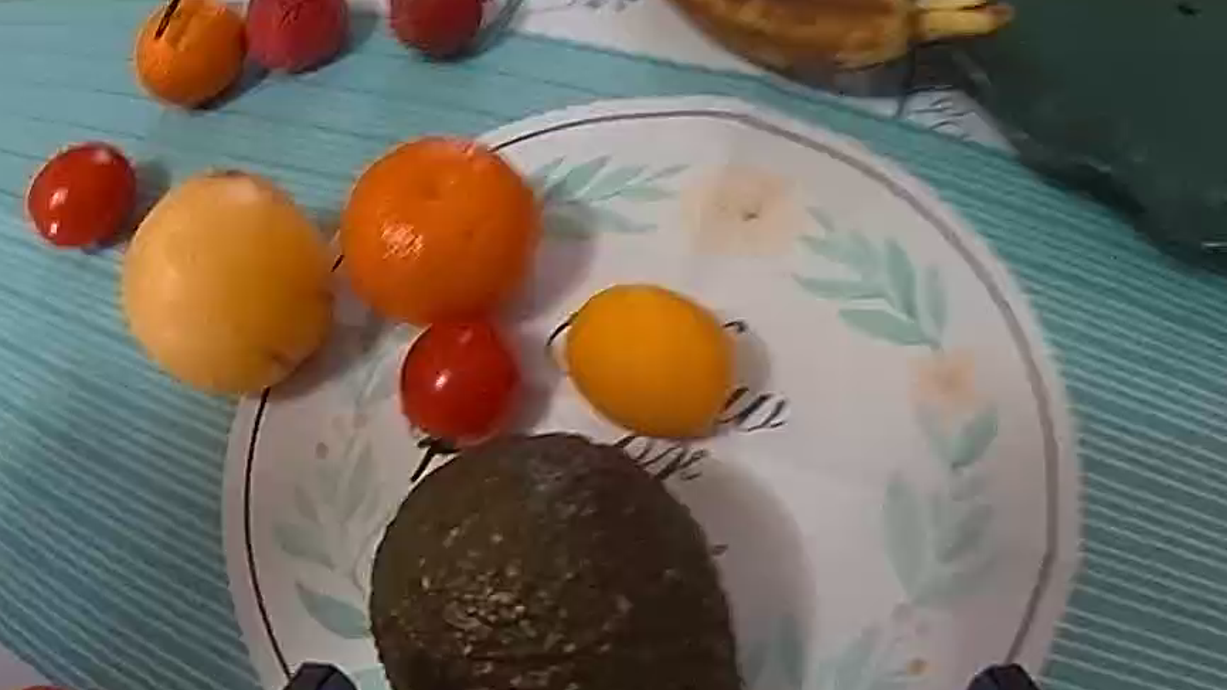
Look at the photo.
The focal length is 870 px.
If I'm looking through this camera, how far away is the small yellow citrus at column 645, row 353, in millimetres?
176 mm
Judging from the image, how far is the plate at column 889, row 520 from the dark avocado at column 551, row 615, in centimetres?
8.7 cm
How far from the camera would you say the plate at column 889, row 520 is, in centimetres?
18.5 cm
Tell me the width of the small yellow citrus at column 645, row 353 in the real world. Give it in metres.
0.036 m
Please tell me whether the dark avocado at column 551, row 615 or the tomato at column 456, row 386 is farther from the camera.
the tomato
